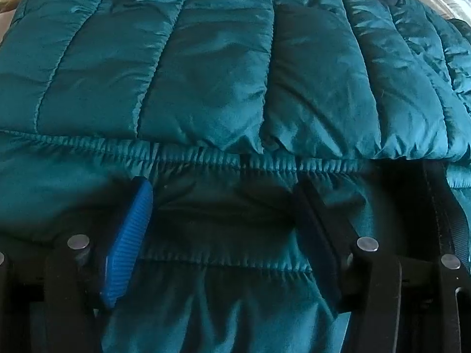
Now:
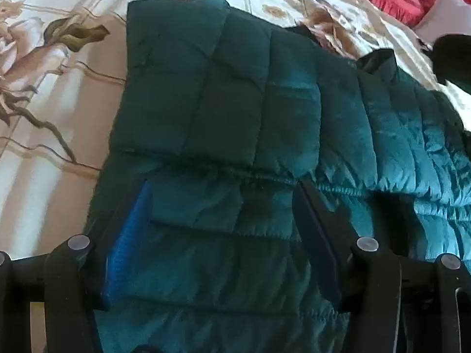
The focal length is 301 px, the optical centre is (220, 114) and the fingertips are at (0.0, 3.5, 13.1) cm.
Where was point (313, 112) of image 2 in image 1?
[256, 38]
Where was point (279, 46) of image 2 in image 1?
out of view
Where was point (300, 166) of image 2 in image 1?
[227, 128]
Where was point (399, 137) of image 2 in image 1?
[414, 69]
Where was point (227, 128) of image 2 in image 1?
[100, 80]
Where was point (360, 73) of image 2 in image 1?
out of view
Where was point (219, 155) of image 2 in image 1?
[88, 124]
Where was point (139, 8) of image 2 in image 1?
out of view
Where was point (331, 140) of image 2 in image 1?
[288, 78]
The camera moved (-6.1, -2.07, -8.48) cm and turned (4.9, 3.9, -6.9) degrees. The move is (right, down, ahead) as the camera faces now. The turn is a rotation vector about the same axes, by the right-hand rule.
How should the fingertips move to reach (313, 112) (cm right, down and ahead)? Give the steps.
In image 1: (256, 38)
Lens distortion: small
With the camera's turn undone = (256, 38) rotated by (-4.9, -3.9, 6.9) degrees = (242, 69)
Disparity in x = 242 − 313 = -71 px
Pixels from centre = 242 − 220 = 22 px
Depth = (focal length × move right − pixels from centre × move ahead) / disparity = (301 × (-6.1) − 22 × (-8.48)) / (-71) = (-1836.1 − (-186.56)) / (-71) = -1649.54 / (-71) = 23.2 cm
Right of the camera ≈ 7.4 cm
Down from the camera ≈ -0.2 cm
Offset = (right, down, depth) − fingertips = (7.4, -0.2, 23.2) − (0.0, 3.5, 13.1) = (7.4, -3.7, 10.1) cm
Would closing now pinch that exact spot? no
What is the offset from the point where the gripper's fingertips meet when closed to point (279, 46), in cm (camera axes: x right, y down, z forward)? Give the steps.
In image 1: out of view, so can't triangulate
Estimated depth ≈ 26.7 cm
Right of the camera ≈ 5.4 cm
Down from the camera ≈ -6.2 cm
Offset = (right, down, depth) − fingertips = (5.4, -6.2, 26.7) − (0.0, 3.5, 13.1) = (5.4, -9.7, 13.6) cm
Would closing now pinch that exact spot? no
